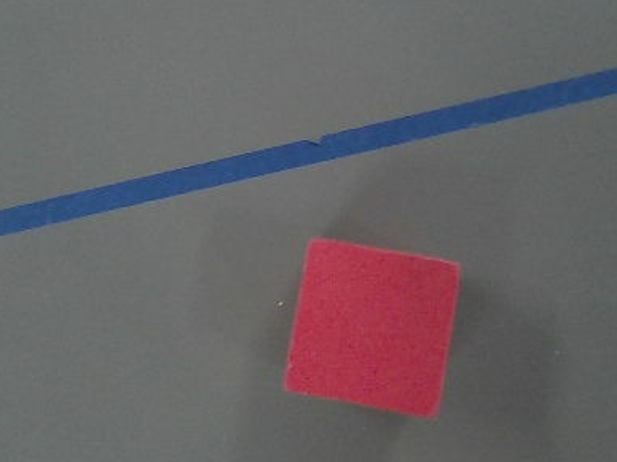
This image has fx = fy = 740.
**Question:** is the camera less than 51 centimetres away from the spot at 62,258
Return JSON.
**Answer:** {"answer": true}

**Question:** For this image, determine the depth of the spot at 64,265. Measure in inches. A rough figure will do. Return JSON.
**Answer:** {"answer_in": 11}

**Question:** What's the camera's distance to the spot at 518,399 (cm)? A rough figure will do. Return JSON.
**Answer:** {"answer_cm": 28}

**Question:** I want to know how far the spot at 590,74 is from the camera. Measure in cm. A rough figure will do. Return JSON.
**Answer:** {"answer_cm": 29}

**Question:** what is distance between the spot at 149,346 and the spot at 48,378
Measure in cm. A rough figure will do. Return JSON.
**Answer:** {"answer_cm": 4}

